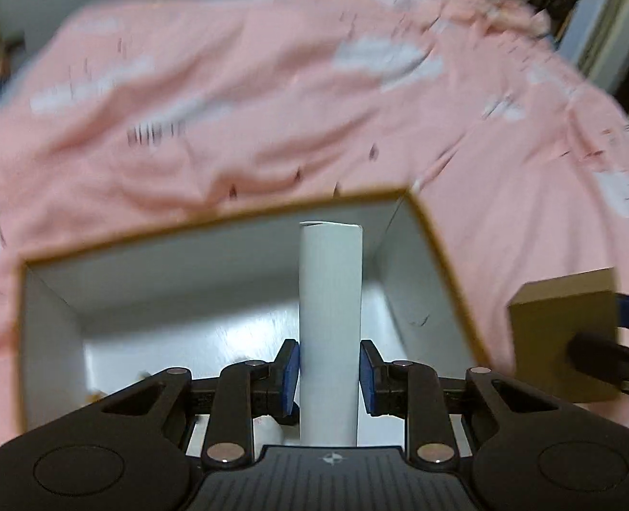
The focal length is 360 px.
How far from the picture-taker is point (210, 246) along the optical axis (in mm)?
237

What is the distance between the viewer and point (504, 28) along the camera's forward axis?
79.3 centimetres

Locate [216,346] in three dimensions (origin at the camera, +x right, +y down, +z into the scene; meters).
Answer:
(-0.082, 0.076, 0.286)

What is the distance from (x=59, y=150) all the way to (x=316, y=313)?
1.374ft

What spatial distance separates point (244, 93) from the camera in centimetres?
43.7

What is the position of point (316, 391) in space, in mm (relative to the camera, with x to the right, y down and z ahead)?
(0, 52, 130)

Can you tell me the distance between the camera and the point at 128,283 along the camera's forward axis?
245mm

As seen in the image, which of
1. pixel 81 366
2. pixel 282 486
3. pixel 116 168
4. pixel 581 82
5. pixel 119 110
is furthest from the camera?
pixel 581 82

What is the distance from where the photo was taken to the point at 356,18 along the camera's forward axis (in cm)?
59.2

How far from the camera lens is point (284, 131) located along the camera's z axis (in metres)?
0.392

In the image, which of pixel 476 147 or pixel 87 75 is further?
pixel 87 75

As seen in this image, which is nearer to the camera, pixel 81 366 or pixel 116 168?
pixel 81 366

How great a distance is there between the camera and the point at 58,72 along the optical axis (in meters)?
0.503

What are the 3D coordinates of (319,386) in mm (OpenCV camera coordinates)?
(1, 50, 130)

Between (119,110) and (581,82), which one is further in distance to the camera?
(581,82)

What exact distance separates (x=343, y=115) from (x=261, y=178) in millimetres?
145

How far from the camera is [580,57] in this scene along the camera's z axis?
2058mm

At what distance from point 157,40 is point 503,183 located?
0.563 m

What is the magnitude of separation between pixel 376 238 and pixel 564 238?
17.0 cm

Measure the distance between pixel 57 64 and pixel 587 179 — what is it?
917mm

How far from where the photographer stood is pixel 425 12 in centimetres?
74.5

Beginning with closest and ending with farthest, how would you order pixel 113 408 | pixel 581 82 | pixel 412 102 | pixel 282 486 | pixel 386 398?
pixel 282 486 → pixel 113 408 → pixel 386 398 → pixel 412 102 → pixel 581 82

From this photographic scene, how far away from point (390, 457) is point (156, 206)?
13.90 inches
